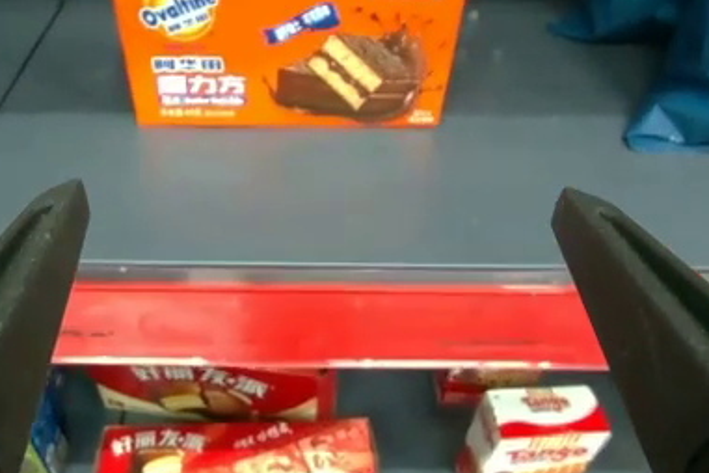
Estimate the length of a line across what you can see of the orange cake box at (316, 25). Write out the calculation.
Physical size: about 17.9 cm
Opposite edges: (120, 25), (458, 25)
Size in pixels = 458 - 120 = 338 px
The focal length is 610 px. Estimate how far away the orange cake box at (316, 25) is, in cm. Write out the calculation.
Depth = focal length * physical size / size in pixels = 610 * 17.9 / 338 = 32.3 cm
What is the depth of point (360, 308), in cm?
26.8
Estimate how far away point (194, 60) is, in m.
0.34
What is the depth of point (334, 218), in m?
0.30
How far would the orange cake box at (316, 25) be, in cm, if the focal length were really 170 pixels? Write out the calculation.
Depth = focal length * physical size / size in pixels = 170 * 17.9 / 338 = 9.0 cm
